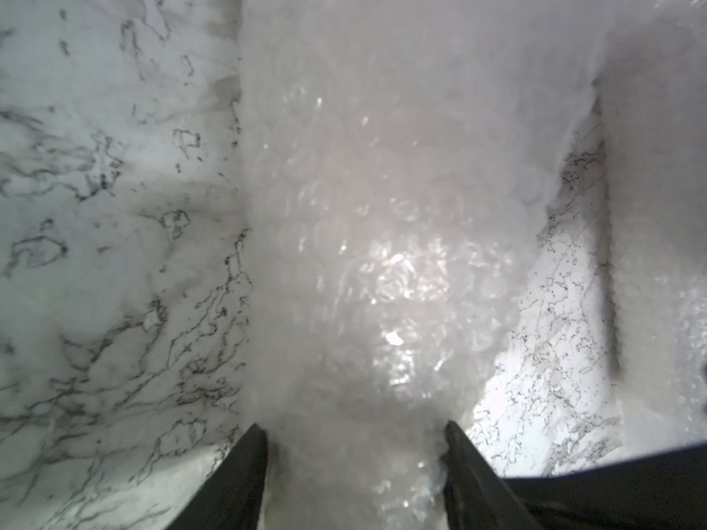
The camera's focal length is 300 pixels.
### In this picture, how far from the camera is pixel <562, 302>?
19.9 centimetres

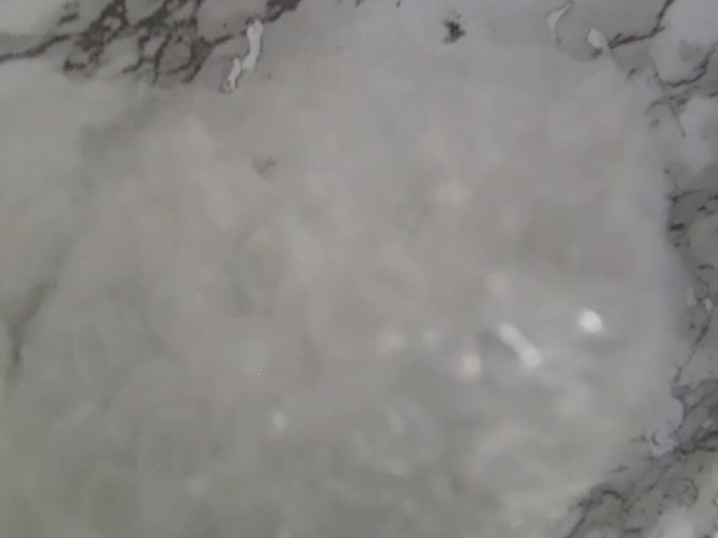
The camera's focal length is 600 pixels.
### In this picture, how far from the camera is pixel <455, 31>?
12.9 centimetres

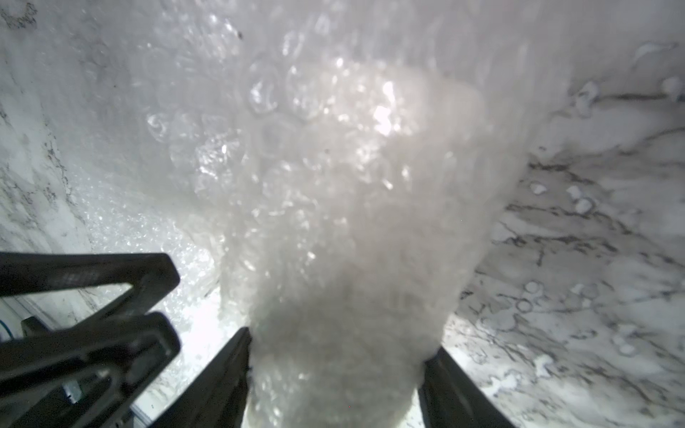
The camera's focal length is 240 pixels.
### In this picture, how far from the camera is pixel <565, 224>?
8.6 centimetres

